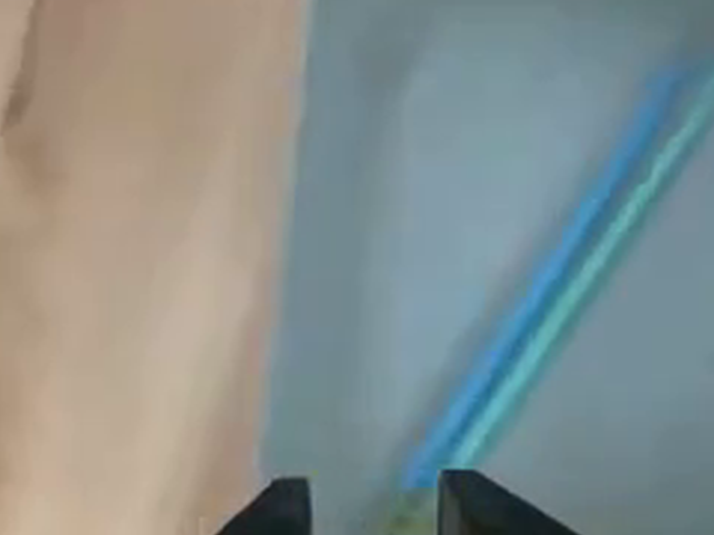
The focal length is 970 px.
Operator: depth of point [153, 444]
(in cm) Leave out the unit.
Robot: 31.4
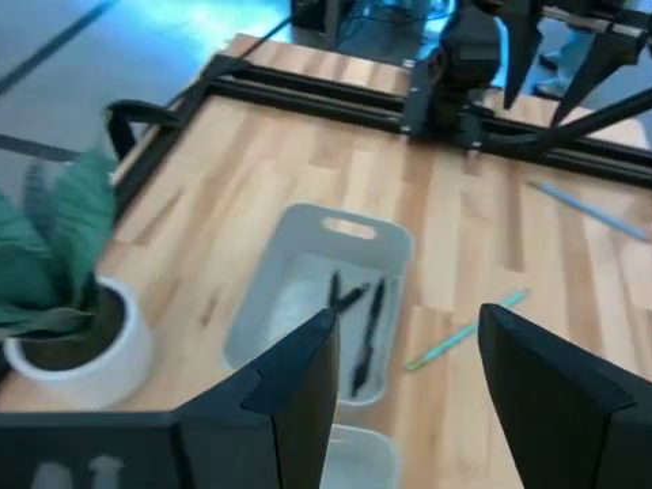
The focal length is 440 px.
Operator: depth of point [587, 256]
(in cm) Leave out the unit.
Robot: 54.5
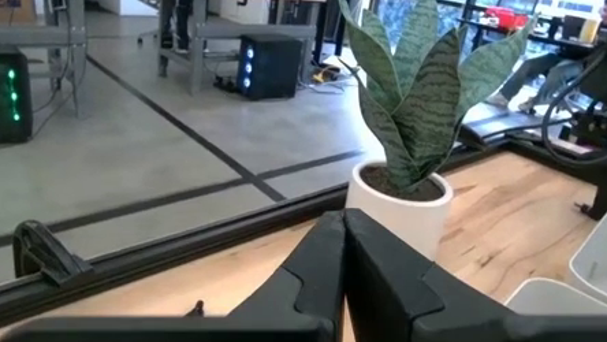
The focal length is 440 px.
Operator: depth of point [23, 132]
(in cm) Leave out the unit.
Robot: 227.0
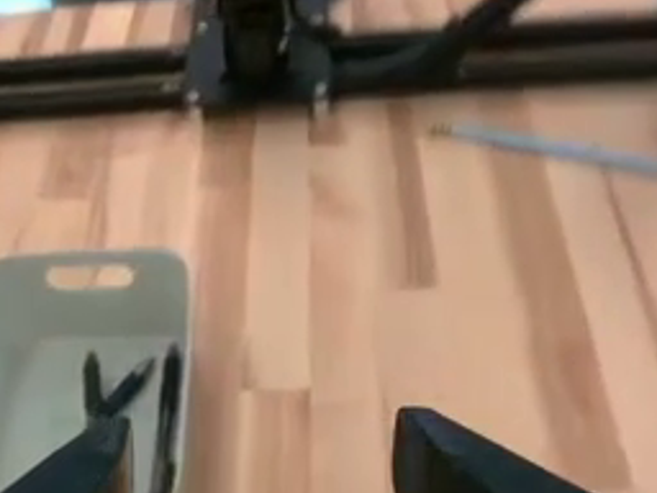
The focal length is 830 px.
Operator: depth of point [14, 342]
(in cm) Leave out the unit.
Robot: 52.1
